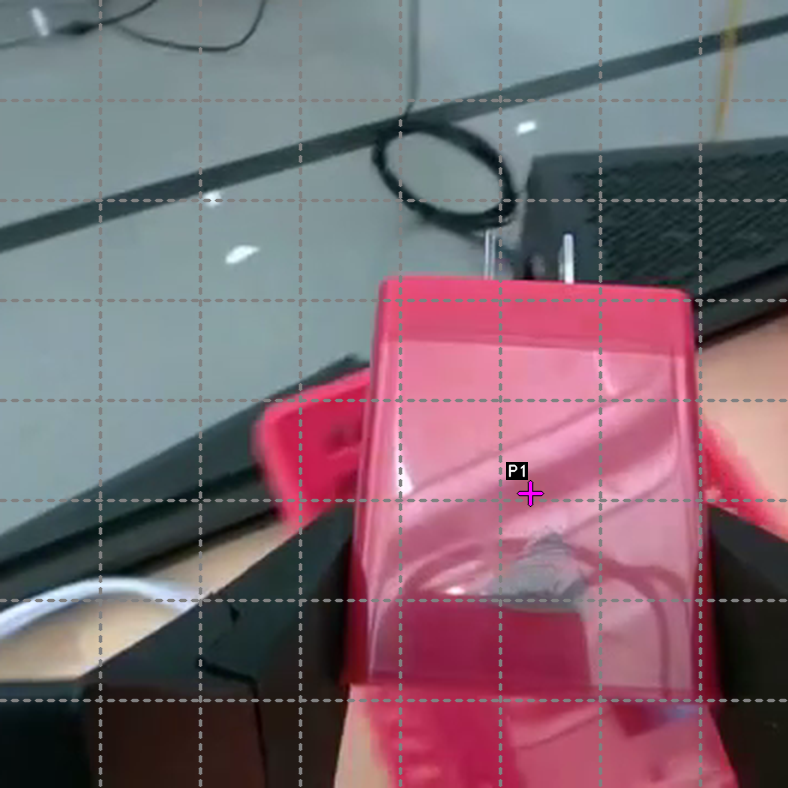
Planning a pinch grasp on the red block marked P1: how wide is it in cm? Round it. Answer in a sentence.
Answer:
The true width of the red block marked P1 is 5 cm.
